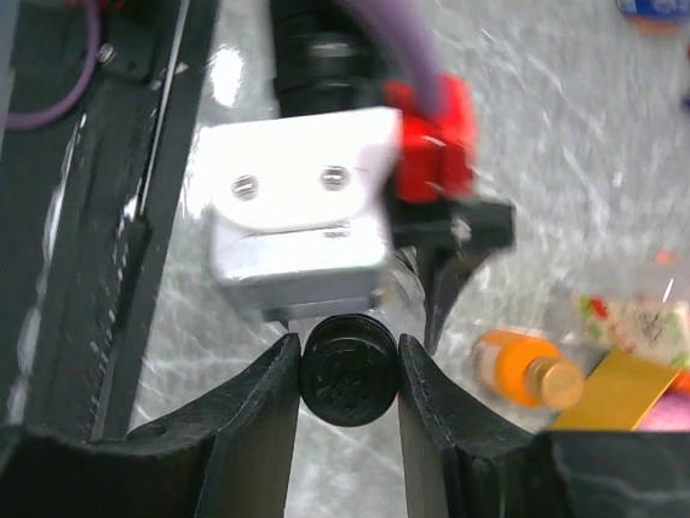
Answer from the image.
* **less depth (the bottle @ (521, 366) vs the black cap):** the black cap
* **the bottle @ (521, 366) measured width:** 0.06 m
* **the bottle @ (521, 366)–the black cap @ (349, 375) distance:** 0.30 m
